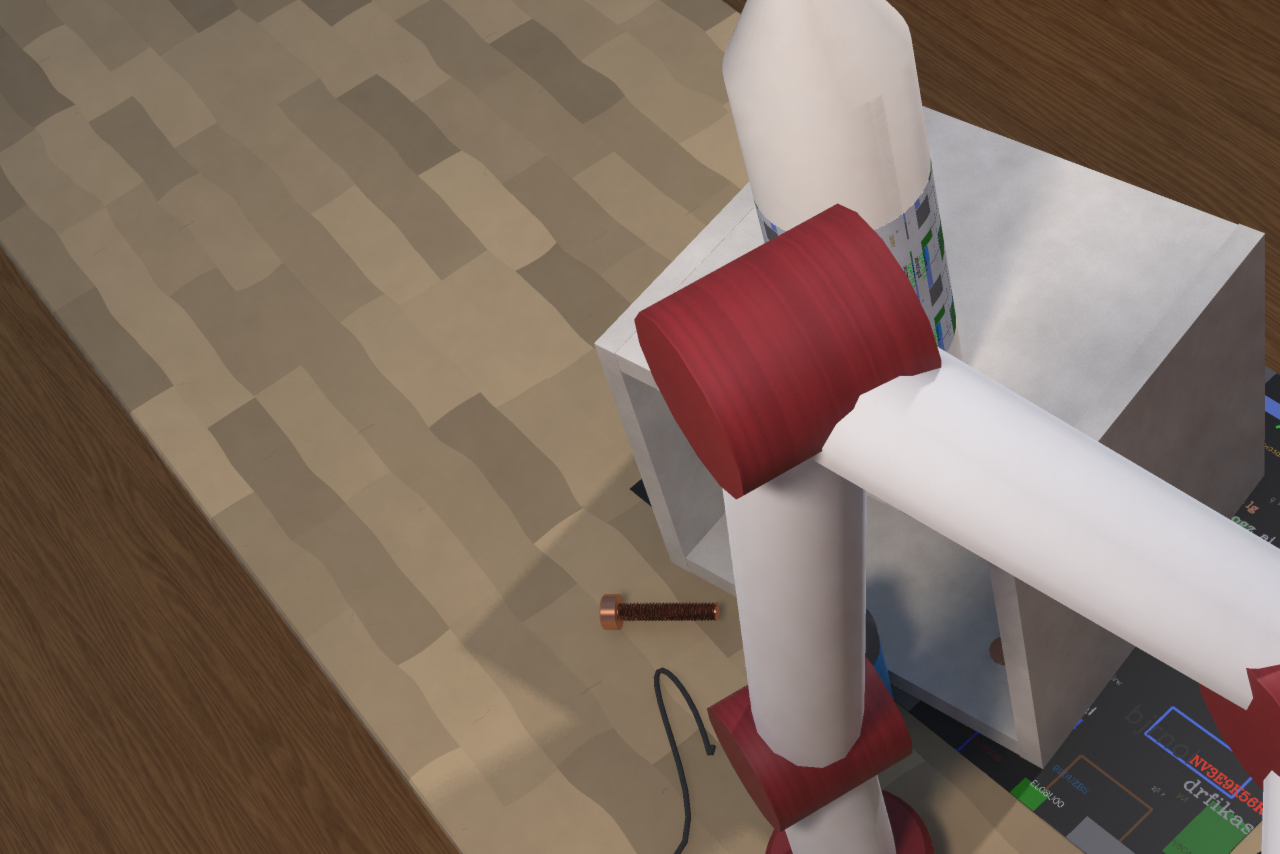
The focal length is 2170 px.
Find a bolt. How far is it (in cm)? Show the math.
Position in the image: (652, 612)
Edge pixels: (599, 612), (719, 612)
Span in pixels = 719 − 599 = 120 px
Actual span ≈ 7.6 cm
Depth = focal length × actual span ÷ span in pixels = 2170 × 7.6 ÷ 120 = 137.4 cm
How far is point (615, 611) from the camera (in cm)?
135.9
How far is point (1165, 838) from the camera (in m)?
1.202
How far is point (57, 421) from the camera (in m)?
2.518
